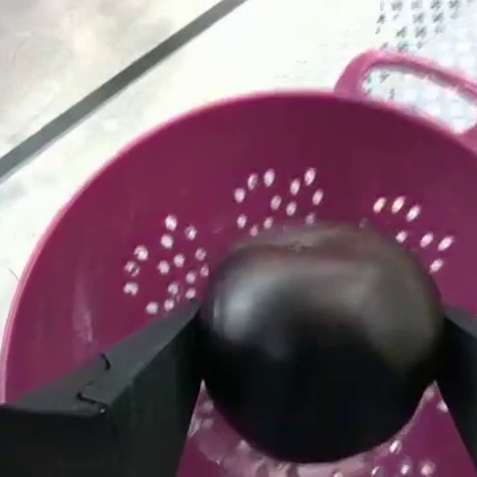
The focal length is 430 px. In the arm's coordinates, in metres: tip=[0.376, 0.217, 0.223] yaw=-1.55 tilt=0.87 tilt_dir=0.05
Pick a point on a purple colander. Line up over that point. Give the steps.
Purple colander: at (115, 265)
Going straight down, the gripper lands at: (317, 317)
Offset right in the picture: about -0.068 m
Offset up in the picture: about 0.029 m
Picture right, in the arm's axes = (cos(yaw), sin(yaw)) = (cos(-1.55), sin(-1.55)) = (0.021, -1.000)
Picture up, in the arm's axes = (-sin(yaw), cos(yaw)) = (1.000, 0.021)
Move = offset right * picture right + offset up * picture up = -0.068 * (0.021, -1.000) + 0.029 * (1.000, 0.021) = (0.028, 0.069) m
Target = tip + move = (0.376, 0.217) + (0.028, 0.069) = (0.404, 0.286) m
Distance to move = sqrt(0.028^2 + 0.069^2) = 0.074 m
Already lined up (within 0.02 m)? 0.074 >= 0.02, so no
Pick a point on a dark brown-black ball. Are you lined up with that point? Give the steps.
Dark brown-black ball: at (322, 337)
Going straight down, the gripper lands at: (317, 317)
Offset right in the picture: about -0.001 m
Offset up in the picture: about -0.014 m
Picture right, in the arm's axes = (cos(yaw), sin(yaw)) = (cos(-1.55), sin(-1.55)) = (0.021, -1.000)
Picture up, in the arm's axes = (-sin(yaw), cos(yaw)) = (1.000, 0.021)
Move = offset right * picture right + offset up * picture up = -0.001 * (0.021, -1.000) + (-0.014) * (1.000, 0.021) = (-0.014, 0.001) m
Target = tip + move = (0.376, 0.217) + (-0.014, 0.001) = (0.362, 0.218) m
Distance to move = sqrt((-0.014)^2 + 0.001^2) = 0.014 m
Lined up (within 0.02 m)? 0.014 < 0.02, so yes
